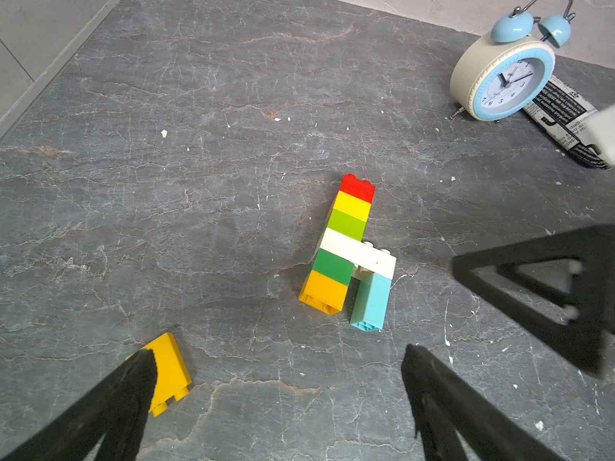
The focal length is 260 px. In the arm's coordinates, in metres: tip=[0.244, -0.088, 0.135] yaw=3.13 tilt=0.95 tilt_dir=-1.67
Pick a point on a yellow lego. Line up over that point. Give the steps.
Yellow lego: at (348, 204)
Where the gripper would land: (260, 364)
Gap right in the picture ≈ 0.074 m
Gap up in the picture ≈ 0.122 m
Picture right, in the arm's axes = (cos(yaw), sin(yaw)) = (cos(3.13), sin(3.13)) = (-1.000, 0.012)
Picture up, in the arm's axes = (-sin(yaw), cos(yaw)) = (-0.012, -1.000)
Move = gap right × picture right + gap up × picture up = 0.074 × (-1.000, 0.012) + 0.122 × (-0.012, -1.000) = (-0.075, -0.121) m
New position = tip + move = (0.244, -0.088) + (-0.075, -0.121) = (0.169, -0.209) m
Distance to move = √((-0.075)² + (-0.121)²) = 0.142 m
Lined up before moving (within 0.02 m)? 0.142 ≥ 0.02, so no
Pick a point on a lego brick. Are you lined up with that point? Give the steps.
Lego brick: at (322, 292)
Where the gripper would land: (260, 364)
Gap right in the picture ≈ 0.045 m
Gap up in the picture ≈ 0.048 m
Picture right, in the arm's axes = (cos(yaw), sin(yaw)) = (cos(3.13), sin(3.13)) = (-1.000, 0.012)
Picture up, in the arm's axes = (-sin(yaw), cos(yaw)) = (-0.012, -1.000)
Move = gap right × picture right + gap up × picture up = 0.045 × (-1.000, 0.012) + 0.048 × (-0.012, -1.000) = (-0.046, -0.047) m
New position = tip + move = (0.244, -0.088) + (-0.046, -0.047) = (0.198, -0.135) m
Distance to move = √((-0.046)² + (-0.047)²) = 0.066 m
Lined up (within 0.02 m)? 0.066 ≥ 0.02, so no
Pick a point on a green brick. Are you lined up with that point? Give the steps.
Green brick: at (330, 264)
Where the gripper would land: (260, 364)
Gap right in the picture ≈ 0.053 m
Gap up in the picture ≈ 0.068 m
Picture right, in the arm's axes = (cos(yaw), sin(yaw)) = (cos(3.13), sin(3.13)) = (-1.000, 0.012)
Picture up, in the arm's axes = (-sin(yaw), cos(yaw)) = (-0.012, -1.000)
Move = gap right × picture right + gap up × picture up = 0.053 × (-1.000, 0.012) + 0.068 × (-0.012, -1.000) = (-0.054, -0.067) m
New position = tip + move = (0.244, -0.088) + (-0.054, -0.067) = (0.190, -0.155) m
Distance to move = √((-0.054)² + (-0.067)²) = 0.086 m
Lined up (within 0.02 m)? 0.086 ≥ 0.02, so no
